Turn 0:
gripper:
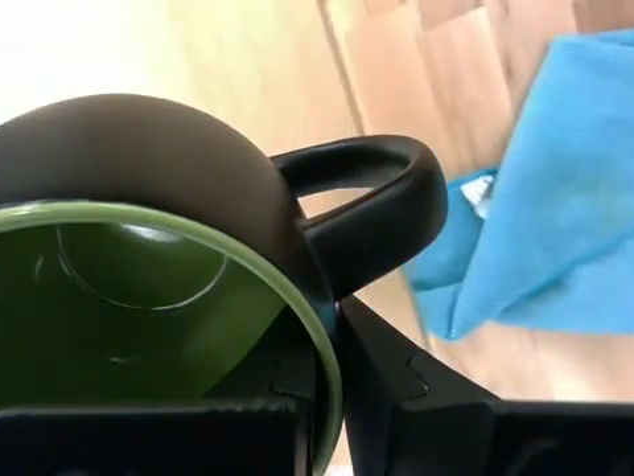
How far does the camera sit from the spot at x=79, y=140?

The depth is 2.9 inches.

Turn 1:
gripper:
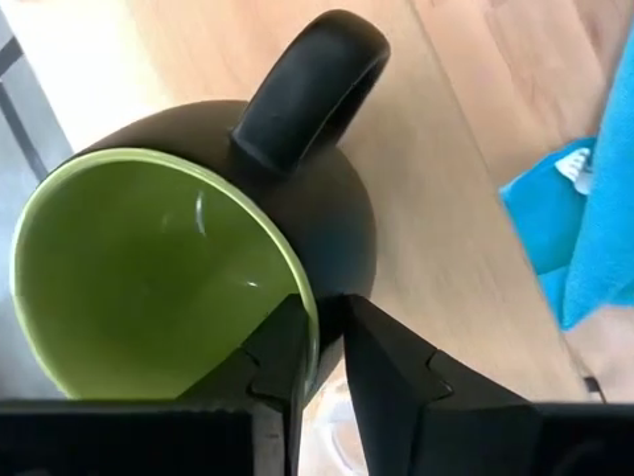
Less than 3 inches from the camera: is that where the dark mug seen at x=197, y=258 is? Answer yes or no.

no

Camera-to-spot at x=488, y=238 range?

7.1 inches, roughly.

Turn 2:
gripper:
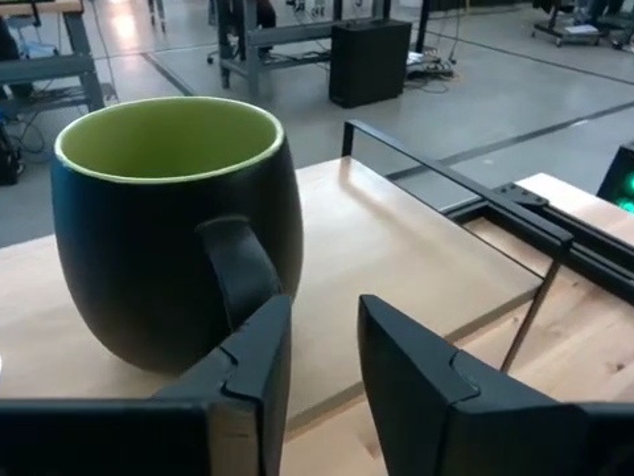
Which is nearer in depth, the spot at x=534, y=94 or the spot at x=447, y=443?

Closer: the spot at x=447, y=443

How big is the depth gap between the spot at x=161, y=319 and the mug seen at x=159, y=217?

My estimate is 0.9 inches.

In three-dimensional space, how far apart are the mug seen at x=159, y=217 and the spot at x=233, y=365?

Best guess: 3.4 inches.

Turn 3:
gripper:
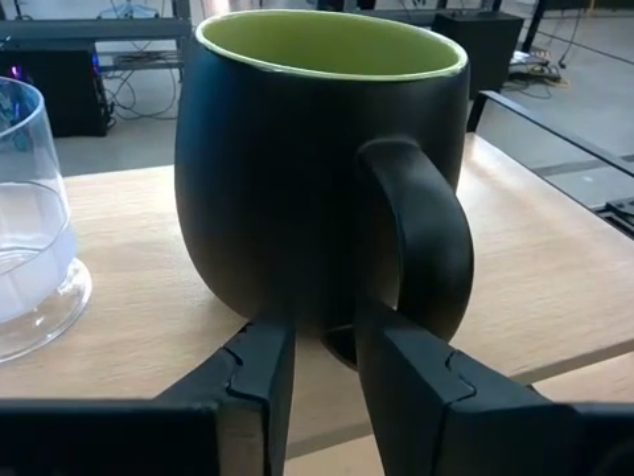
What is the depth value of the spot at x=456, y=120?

About 5.1 inches.

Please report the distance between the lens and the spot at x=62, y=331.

The depth is 6.5 inches.

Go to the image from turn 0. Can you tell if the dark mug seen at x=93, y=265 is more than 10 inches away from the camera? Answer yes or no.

no

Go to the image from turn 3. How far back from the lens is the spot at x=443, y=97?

Somewhere near 4.7 inches.

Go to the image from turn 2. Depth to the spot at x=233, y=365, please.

2.6 inches or so.

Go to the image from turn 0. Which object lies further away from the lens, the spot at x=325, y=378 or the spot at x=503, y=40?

The spot at x=503, y=40 is the farther one.

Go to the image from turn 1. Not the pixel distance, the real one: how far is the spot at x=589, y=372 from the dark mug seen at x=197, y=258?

Just about 12.3 inches.

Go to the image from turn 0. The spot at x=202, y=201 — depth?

2.7 inches.

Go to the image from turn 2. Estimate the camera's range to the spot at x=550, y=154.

I'd say 98.2 inches.

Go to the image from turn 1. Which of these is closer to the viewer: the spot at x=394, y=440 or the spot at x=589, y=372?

The spot at x=394, y=440 is closer to the camera.

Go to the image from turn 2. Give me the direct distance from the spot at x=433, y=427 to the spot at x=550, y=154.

Estimated: 110.2 inches.

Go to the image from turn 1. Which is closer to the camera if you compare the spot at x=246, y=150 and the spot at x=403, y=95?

Should be the spot at x=246, y=150.

